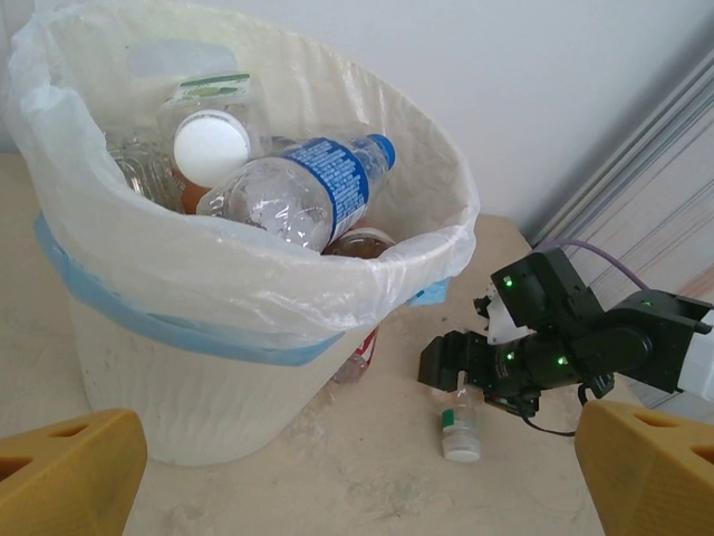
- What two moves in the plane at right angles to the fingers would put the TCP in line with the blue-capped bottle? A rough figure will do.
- It needs 2 centimeters to the left and 1 centimeter up.
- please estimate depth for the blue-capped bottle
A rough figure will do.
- That's 21 centimeters.
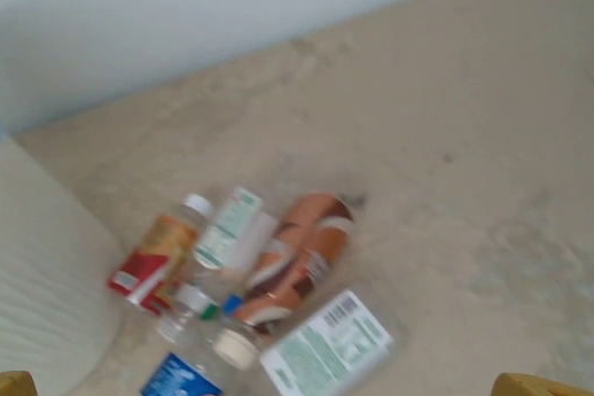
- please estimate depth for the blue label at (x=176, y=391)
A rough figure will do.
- That's 36 centimeters.
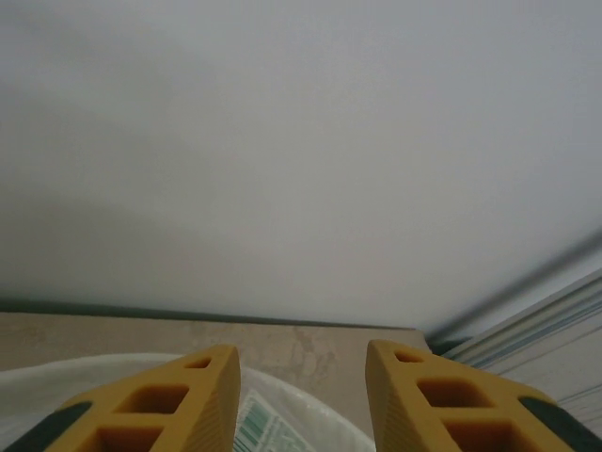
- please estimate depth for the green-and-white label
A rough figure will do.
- That's 15 centimeters.
